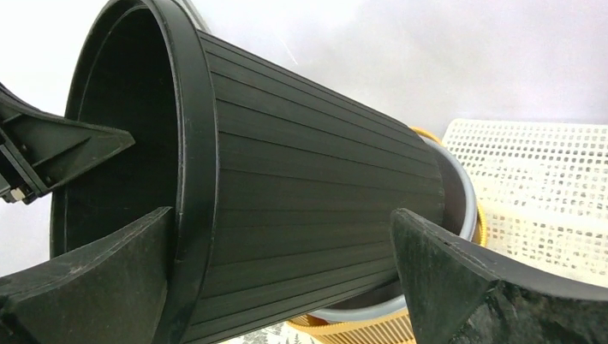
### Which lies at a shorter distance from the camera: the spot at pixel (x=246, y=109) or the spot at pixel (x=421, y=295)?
The spot at pixel (x=421, y=295).

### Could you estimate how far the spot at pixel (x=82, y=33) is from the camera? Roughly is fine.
28 inches.

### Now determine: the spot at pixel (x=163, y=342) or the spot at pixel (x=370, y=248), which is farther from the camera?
The spot at pixel (x=370, y=248).

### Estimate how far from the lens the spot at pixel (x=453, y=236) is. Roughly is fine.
4 inches.

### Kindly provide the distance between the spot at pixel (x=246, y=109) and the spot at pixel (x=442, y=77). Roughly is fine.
24 inches.

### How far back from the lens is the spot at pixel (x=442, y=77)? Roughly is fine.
28 inches.

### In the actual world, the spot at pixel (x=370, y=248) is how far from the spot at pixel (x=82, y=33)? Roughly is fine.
30 inches.

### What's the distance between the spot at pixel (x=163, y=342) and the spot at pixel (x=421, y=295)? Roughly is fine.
4 inches.

